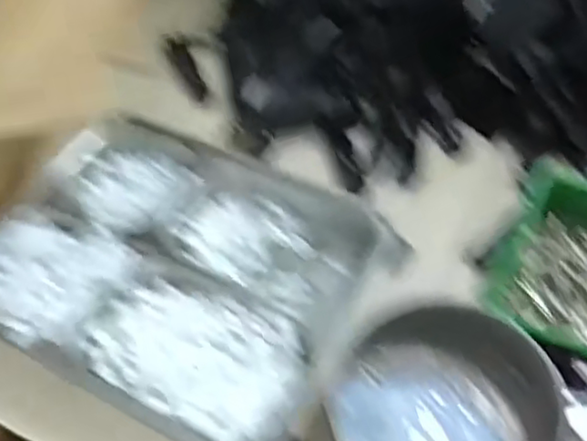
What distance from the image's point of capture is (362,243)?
50.2 cm

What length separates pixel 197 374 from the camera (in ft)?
1.469

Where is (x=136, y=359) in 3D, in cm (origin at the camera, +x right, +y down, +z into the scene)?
(-10.6, 9.4, 45.7)

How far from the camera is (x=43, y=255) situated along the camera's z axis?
51.0 centimetres

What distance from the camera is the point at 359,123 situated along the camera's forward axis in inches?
23.83

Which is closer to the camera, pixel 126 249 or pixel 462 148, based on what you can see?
pixel 126 249

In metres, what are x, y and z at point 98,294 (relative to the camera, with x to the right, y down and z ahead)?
(-0.139, 0.053, 0.478)

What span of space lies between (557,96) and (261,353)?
1.163 feet

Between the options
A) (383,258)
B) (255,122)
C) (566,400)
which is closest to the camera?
(566,400)

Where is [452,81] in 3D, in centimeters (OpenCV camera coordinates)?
(14.6, -12.7, 61.0)

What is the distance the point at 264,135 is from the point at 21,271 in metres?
0.243

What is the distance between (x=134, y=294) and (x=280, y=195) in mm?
146

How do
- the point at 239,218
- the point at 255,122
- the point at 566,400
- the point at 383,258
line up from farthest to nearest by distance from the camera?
the point at 255,122, the point at 239,218, the point at 383,258, the point at 566,400

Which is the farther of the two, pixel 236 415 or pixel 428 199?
pixel 428 199

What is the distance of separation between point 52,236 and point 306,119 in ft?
0.816

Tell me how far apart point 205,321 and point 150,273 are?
57mm

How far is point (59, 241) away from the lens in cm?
52.0

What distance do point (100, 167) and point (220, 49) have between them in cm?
21.2

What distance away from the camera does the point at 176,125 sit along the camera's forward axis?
0.624 metres

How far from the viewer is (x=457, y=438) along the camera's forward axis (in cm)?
42.6

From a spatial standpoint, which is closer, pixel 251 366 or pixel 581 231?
pixel 251 366

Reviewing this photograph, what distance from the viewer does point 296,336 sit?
1.468 ft

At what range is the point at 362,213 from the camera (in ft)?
1.654
